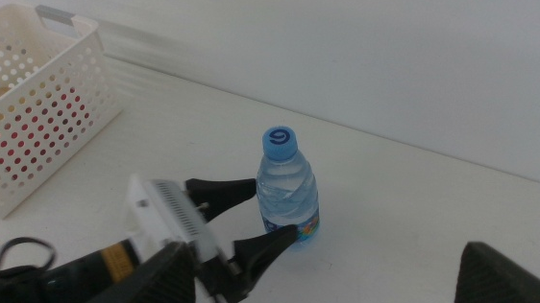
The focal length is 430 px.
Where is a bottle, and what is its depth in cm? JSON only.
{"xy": [288, 187], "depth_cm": 41.4}
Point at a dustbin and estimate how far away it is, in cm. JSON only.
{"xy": [42, 101], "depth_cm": 52.6}
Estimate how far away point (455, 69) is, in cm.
48.2
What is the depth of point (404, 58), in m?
0.50
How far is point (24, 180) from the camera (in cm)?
54.6
